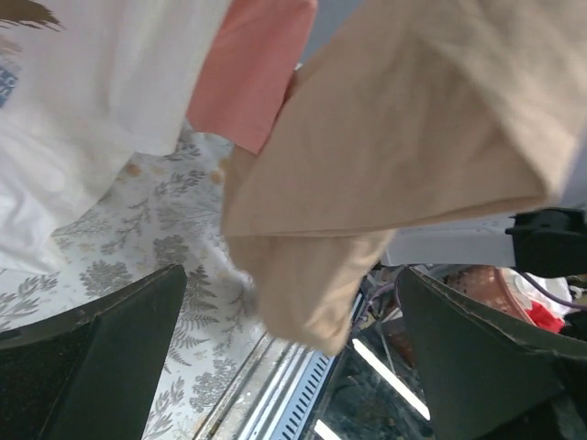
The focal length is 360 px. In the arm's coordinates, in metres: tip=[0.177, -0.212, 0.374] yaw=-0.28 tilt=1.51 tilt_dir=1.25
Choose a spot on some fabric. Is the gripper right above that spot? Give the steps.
Fabric: pixel (261, 38)
Spot straight below the gripper: (87, 397)
Gap right in the picture ≈ 0.026 m
Gap up in the picture ≈ 0.380 m
Picture right, in the arm's axes = (cos(yaw), sin(yaw)) = (cos(-0.28), sin(-0.28)) = (0.961, -0.276)
Picture up, in the arm's axes = (-sin(yaw), cos(yaw)) = (0.276, 0.961)
Move = gap right · picture right + gap up · picture up = 0.026 · (0.961, -0.276) + 0.380 · (0.276, 0.961) = (0.130, 0.358) m
Goal = tip + move = (0.177, -0.212) + (0.130, 0.358) = (0.307, 0.146) m
Length of the move = √(0.130² + 0.358²) = 0.381 m
Lined up (within 0.02 m)? 0.381 ≥ 0.02, so no
